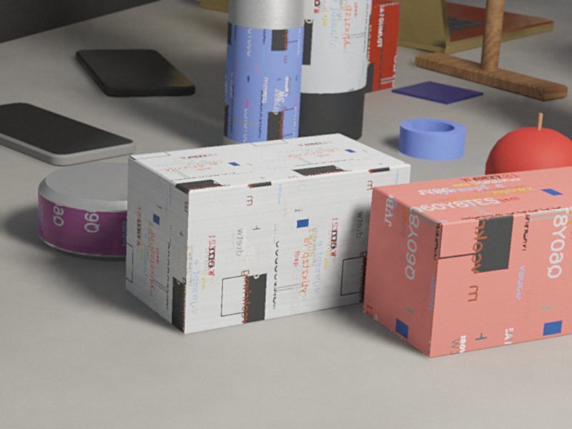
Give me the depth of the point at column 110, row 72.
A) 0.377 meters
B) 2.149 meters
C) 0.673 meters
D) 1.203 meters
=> D)
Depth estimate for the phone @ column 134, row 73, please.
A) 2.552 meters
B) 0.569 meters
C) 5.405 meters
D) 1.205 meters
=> D)
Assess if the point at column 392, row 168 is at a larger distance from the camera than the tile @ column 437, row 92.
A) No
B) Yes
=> A)
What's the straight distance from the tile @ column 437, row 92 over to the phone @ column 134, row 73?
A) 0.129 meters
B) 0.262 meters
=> B)
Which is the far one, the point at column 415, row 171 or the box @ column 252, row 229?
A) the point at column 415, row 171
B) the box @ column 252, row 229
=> A)
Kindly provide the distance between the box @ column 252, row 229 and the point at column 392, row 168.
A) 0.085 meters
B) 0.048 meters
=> A)
